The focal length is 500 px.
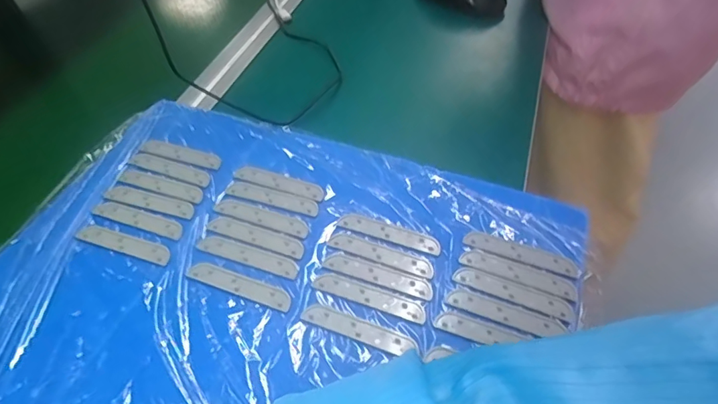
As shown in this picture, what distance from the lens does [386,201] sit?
1.276 ft

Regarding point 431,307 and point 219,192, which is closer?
point 431,307

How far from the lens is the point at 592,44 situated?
21.44 inches

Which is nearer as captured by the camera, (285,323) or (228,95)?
(285,323)

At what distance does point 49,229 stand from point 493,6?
511 mm

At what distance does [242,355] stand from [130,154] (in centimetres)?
22.1

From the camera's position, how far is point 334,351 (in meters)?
0.311

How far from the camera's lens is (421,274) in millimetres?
345

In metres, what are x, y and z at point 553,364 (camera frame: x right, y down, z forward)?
(0.074, 0.062, 0.190)

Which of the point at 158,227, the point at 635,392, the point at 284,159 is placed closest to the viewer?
the point at 635,392

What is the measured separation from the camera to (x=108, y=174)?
41.7 centimetres

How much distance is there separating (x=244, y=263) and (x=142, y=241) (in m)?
0.081

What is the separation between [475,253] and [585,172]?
0.470 m

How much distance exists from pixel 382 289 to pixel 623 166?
1.830 ft

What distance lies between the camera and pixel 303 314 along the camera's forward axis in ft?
1.076

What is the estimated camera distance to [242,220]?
382mm

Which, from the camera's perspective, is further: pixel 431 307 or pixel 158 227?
pixel 158 227

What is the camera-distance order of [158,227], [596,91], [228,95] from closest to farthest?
[158,227]
[228,95]
[596,91]

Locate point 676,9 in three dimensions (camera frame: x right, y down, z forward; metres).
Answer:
(0.312, -0.190, 0.491)

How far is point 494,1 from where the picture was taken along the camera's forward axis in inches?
23.18

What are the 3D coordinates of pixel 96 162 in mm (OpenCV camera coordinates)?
(-222, -34, 423)

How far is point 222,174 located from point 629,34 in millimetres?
434

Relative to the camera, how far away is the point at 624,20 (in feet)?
1.691
